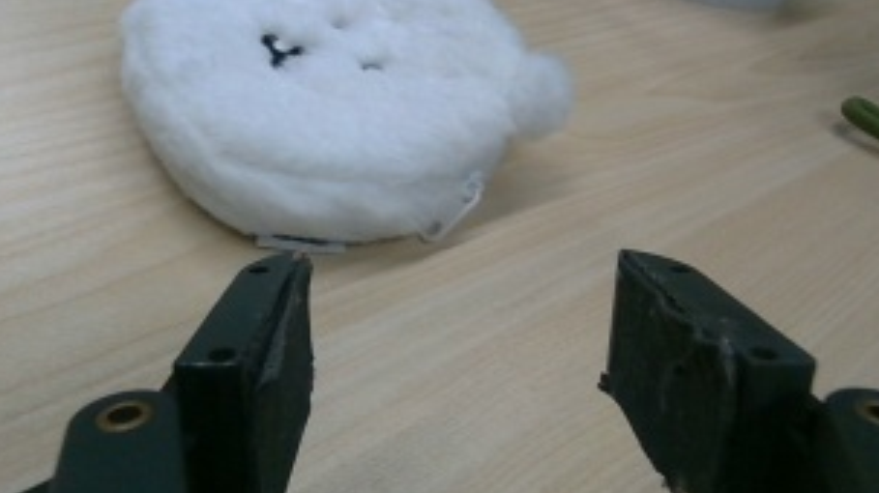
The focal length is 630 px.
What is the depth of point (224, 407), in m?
0.069
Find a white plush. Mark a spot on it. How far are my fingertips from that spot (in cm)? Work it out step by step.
Where the fingertips would meet: at (465, 294), depth ≈ 11.4 cm
White plush: at (337, 85), depth ≈ 18.8 cm
Ahead = object depth - fingertip depth = 18.8 - 11.4 = 7.4 cm
Right of the fingertips ≈ -3.2 cm
Down from the fingertips ≈ -5.7 cm
Straight-line distance = √(ahead² + right² + down²) = √(7.4² + (-3.2)² + (-5.7)²) = 9.9 cm
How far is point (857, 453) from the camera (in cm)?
5.9
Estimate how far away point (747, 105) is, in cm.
30.1
